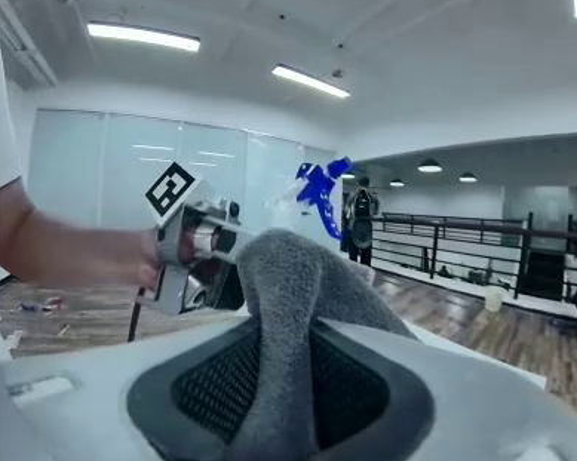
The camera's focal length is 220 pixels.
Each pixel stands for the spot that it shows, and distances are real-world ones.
<question>Distance, point 330,144 to point 260,100? A rough figure will do.</question>
<answer>1.7 m</answer>
<question>Determine whether point 362,70 is located at a distance greater than 5 m from the camera. (Y/N)</question>
<answer>N</answer>
<question>Work out which of point 444,22 and point 330,144 is closer to the camera.</question>
<answer>point 444,22</answer>
<question>Tell me the distance from the viewpoint to point 260,100. A rough figure will do.</question>
<answer>3.4 m</answer>
<question>Along the viewing direction, how far away is point 134,175? A rough figure will do.</question>
<answer>2.6 m</answer>
<question>Need depth of point 444,132 from the camera. A rough figure will do.</question>
<answer>2.7 m</answer>
<question>What's the distance from my viewpoint to point 203,101? A rough figure will do.</question>
<answer>3.0 m</answer>
<question>how far is it point 203,101 to point 362,70
A rough figure will do.</question>
<answer>2.7 m</answer>
